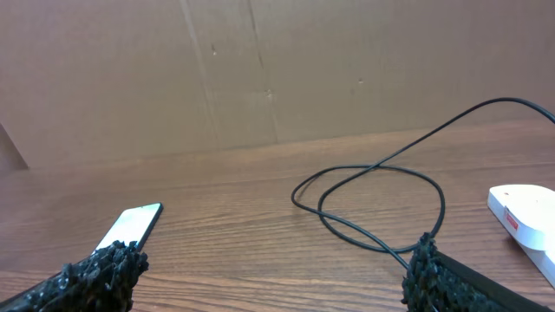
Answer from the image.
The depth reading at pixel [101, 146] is 78 centimeters.
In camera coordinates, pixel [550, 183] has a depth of 36 centimeters.
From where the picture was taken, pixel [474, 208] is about 35 centimeters away.
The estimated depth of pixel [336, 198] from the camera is 43 centimeters.
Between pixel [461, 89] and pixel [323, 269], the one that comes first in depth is pixel [323, 269].
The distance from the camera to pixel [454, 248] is 30 centimeters.
